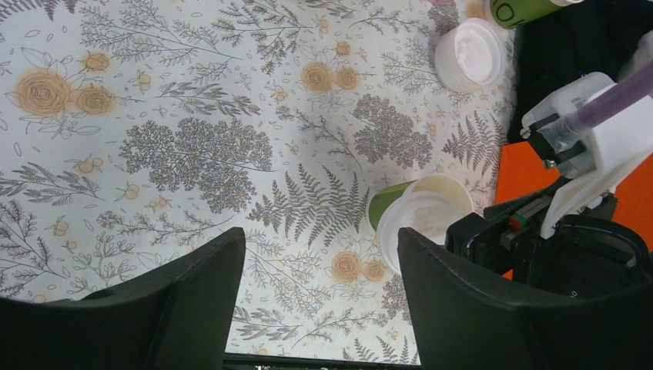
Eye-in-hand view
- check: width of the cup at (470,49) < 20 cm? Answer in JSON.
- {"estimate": true}
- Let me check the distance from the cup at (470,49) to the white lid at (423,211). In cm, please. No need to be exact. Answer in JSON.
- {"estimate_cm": 27}
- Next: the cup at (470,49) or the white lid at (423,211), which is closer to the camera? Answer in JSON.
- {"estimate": "white lid"}
